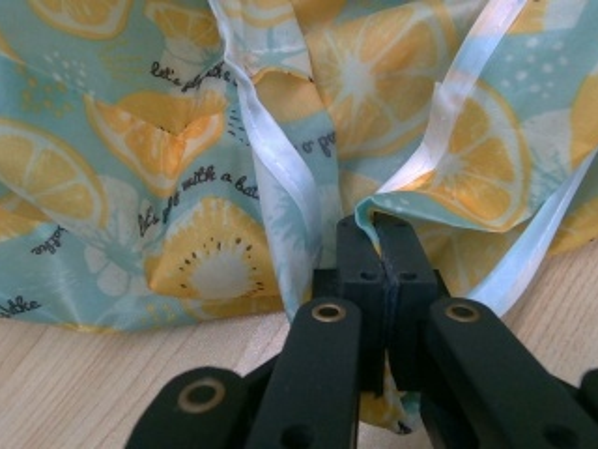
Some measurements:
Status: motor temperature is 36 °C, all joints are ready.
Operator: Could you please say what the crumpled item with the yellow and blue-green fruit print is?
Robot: It is a piece of printed fabric with white edging.
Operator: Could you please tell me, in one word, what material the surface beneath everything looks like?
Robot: Wood
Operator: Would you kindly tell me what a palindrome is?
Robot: A palindrome is a word or phrase that reads the same forwards and backwards.
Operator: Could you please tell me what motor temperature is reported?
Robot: The reported motor temperature is 36 °C.
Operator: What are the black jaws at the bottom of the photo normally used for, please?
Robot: Gripping and holding objects
Operator: Which is nearer in depth, the spot at column 537, row 343 or the cloth at column 215, row 169?
Robot: The spot at column 537, row 343.
Operator: What's the camera depth reading for the spot at column 286, row 251?
Robot: 9.4 centimetres.
Operator: Which one is deeper in the image, the spot at column 113, row 418 or the spot at column 557, row 19?
Robot: The spot at column 113, row 418.
